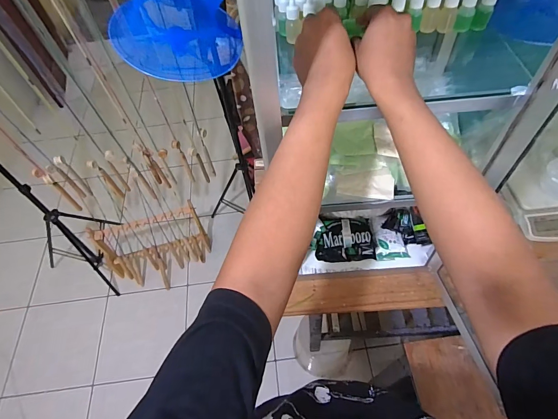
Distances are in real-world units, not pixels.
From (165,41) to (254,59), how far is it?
0.347 metres

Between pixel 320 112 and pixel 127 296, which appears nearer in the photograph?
pixel 320 112

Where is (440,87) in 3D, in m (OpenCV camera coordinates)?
(0.295, -0.222, 0.616)

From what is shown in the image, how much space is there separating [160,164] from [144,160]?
5.7 centimetres

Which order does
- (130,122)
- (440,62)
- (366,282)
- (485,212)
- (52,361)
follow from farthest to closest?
(52,361), (130,122), (366,282), (440,62), (485,212)

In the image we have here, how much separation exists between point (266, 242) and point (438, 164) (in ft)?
0.626

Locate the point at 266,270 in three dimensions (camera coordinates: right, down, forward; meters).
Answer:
(-0.012, 0.061, 0.341)

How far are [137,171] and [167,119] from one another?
293 millimetres

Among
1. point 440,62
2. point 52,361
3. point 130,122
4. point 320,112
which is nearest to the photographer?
point 320,112

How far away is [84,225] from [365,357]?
1463 mm

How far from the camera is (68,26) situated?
0.848 m

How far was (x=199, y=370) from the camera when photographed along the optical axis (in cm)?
27.7

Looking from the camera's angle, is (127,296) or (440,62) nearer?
(440,62)

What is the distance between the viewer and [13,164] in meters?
1.136

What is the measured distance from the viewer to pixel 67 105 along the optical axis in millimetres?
1024

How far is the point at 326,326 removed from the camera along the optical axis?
3.750 feet

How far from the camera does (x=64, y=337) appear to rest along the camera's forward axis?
159.0 centimetres

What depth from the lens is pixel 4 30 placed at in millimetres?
809

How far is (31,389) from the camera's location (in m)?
1.457

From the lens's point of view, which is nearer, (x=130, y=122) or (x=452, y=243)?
(x=452, y=243)

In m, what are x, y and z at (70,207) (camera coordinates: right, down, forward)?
(-0.834, -0.010, 1.346)

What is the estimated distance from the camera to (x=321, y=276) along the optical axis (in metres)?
0.789

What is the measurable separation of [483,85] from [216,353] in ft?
2.064
